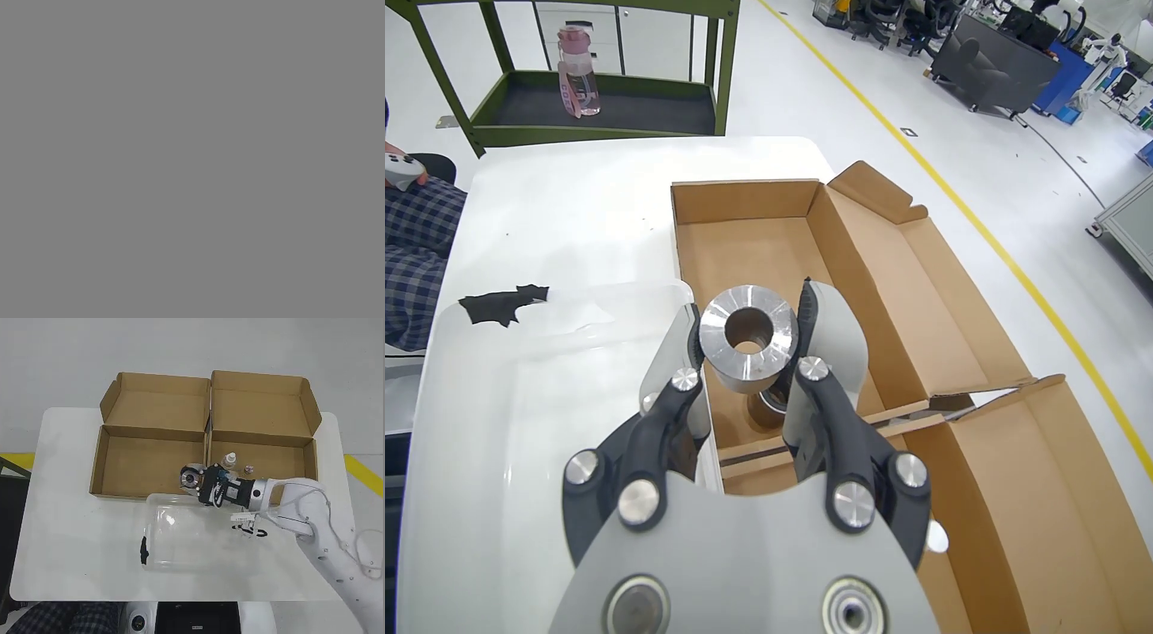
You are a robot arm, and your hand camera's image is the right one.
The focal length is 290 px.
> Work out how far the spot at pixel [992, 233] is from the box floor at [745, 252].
About 187.5 centimeters
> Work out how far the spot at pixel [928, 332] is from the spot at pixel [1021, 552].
About 21.9 centimeters
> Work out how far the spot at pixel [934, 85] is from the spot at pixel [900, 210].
About 349.4 centimeters
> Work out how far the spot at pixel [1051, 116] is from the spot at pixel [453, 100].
About 521.2 centimeters
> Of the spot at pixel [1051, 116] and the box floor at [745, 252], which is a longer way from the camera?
The spot at pixel [1051, 116]
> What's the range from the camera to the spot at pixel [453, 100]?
About 58.8 centimeters
